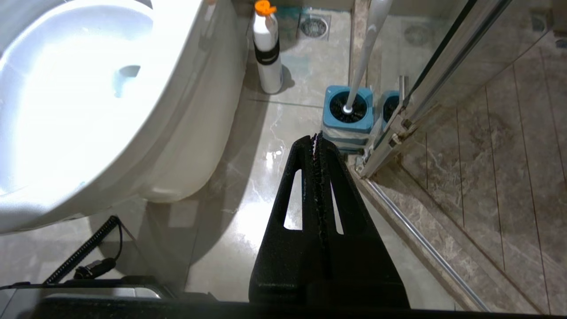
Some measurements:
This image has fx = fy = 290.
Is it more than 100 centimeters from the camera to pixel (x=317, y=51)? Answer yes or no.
no
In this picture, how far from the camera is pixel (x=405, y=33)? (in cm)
approximately 38.5 centimeters
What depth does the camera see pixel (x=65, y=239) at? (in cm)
approximately 69.2 centimeters
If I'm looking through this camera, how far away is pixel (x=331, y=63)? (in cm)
approximately 80.9 centimeters
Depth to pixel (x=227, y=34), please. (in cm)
approximately 57.2 centimeters
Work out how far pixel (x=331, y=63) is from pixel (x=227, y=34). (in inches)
approximately 13.6 inches
